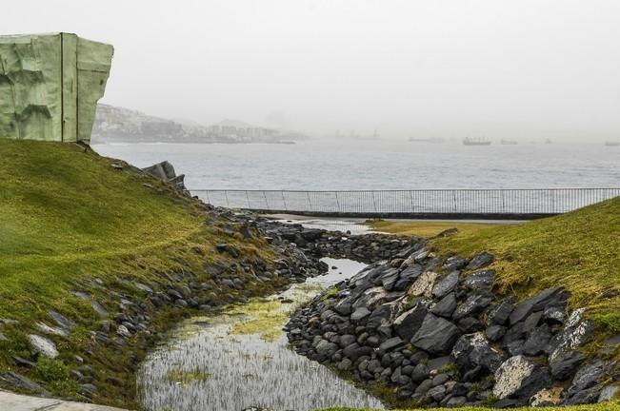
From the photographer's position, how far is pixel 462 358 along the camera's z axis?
13898 millimetres

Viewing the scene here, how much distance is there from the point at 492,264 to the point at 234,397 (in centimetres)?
754

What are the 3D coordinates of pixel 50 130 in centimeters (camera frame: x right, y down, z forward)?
(-1448, -418, 3547)

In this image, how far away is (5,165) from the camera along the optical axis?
30.5m

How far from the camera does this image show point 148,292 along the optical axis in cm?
2211

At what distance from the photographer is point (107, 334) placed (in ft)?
57.2

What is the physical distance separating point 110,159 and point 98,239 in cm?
1253

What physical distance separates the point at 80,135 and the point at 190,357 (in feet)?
77.2

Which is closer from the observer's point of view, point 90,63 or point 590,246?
point 590,246

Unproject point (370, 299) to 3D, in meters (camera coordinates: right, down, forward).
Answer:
(1.84, 2.84, 19.20)

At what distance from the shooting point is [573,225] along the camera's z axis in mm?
18219

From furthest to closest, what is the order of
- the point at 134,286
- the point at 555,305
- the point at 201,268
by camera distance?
the point at 201,268 → the point at 134,286 → the point at 555,305

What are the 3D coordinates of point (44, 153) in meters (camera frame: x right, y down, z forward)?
(-13.84, -2.70, 33.06)

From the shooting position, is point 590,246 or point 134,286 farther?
point 134,286

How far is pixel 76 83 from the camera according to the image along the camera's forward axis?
3606cm

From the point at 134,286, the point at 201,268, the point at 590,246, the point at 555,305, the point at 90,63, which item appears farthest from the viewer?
the point at 90,63

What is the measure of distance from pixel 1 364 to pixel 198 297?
11.6m

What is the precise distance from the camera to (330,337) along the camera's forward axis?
18.7 meters

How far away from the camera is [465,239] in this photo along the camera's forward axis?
806 inches

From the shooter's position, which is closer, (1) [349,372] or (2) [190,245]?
(1) [349,372]

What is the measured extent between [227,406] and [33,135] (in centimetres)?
2697

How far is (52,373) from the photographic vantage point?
13.5 meters

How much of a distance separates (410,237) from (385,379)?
25753mm
